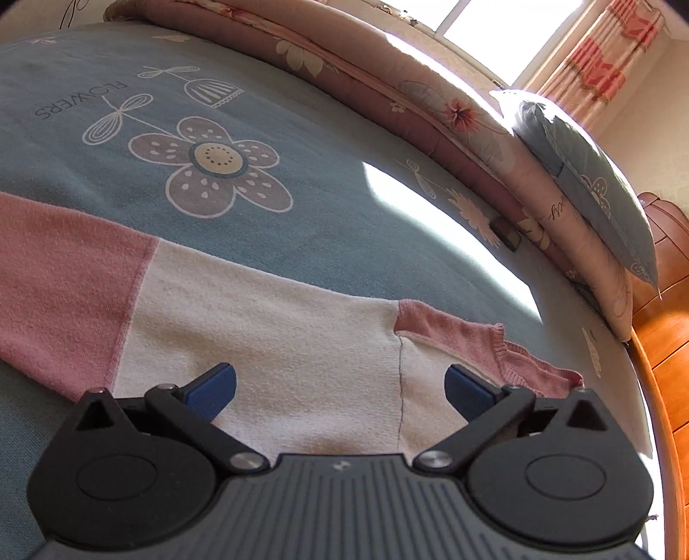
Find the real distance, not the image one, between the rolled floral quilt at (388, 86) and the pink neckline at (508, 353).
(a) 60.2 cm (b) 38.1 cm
(a) 60.2 cm
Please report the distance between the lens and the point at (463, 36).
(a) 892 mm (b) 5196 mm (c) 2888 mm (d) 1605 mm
(d) 1605 mm
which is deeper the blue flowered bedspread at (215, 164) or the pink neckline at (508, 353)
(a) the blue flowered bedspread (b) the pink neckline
(b) the pink neckline
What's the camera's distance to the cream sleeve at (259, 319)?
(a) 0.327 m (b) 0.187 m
(b) 0.187 m
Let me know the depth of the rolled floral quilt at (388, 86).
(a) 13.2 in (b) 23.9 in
(b) 23.9 in
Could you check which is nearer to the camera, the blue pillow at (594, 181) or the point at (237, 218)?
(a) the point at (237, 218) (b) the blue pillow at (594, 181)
(a) the point at (237, 218)
